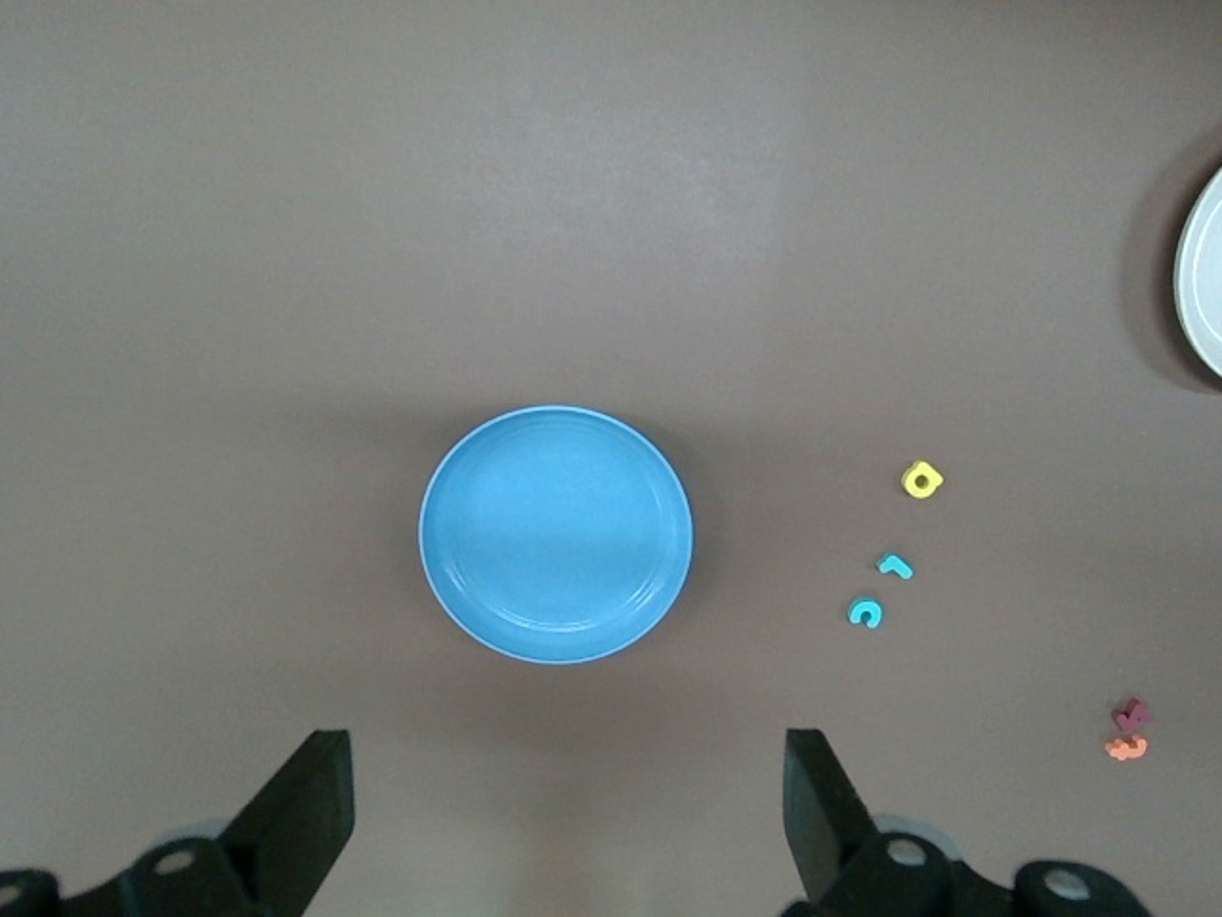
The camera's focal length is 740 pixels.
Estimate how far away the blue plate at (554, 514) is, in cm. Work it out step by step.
Physical size: about 19.8 cm
Edges: (419, 534), (692, 534)
Size in the image = 692 - 419 = 273 px
Distance from the camera = focal length * physical size / size in the image = 740 * 19.8 / 273 = 53.7 cm
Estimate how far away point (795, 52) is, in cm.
48.7
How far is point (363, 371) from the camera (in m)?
0.530
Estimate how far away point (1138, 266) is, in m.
0.528
